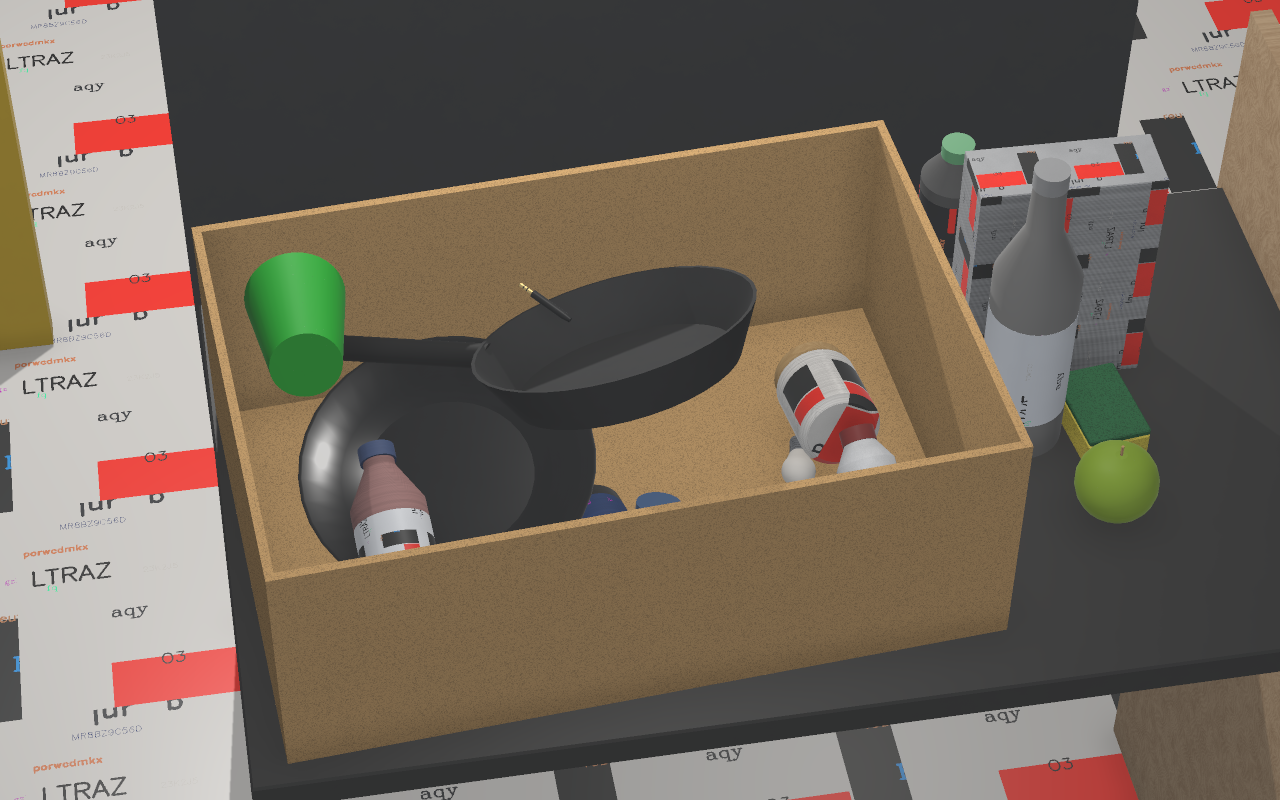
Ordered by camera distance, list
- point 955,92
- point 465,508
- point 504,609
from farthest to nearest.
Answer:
point 955,92
point 465,508
point 504,609

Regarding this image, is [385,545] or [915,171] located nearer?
[385,545]

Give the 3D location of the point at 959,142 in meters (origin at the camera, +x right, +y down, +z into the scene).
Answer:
(0.289, -0.233, 2.742)

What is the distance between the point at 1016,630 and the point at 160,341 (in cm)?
173.6

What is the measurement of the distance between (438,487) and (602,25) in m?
0.714

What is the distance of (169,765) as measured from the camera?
136.29 inches

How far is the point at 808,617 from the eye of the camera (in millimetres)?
2432

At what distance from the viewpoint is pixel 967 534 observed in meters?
2.406

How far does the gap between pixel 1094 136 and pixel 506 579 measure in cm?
120.7

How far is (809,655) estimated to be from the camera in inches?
97.14

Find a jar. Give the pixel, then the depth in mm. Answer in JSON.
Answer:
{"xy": [822, 398], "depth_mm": 2561}

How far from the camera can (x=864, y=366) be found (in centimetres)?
271.6

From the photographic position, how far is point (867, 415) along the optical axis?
8.438ft

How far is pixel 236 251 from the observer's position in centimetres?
253.9

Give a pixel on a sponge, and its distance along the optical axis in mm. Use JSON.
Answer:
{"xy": [1101, 409], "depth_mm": 2636}

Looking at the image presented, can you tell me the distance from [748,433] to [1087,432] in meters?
0.294

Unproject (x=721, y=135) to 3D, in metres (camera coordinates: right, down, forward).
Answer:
(0.085, -0.277, 3.179)

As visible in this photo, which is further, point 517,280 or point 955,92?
point 955,92

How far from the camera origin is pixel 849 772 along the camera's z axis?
11.358 ft
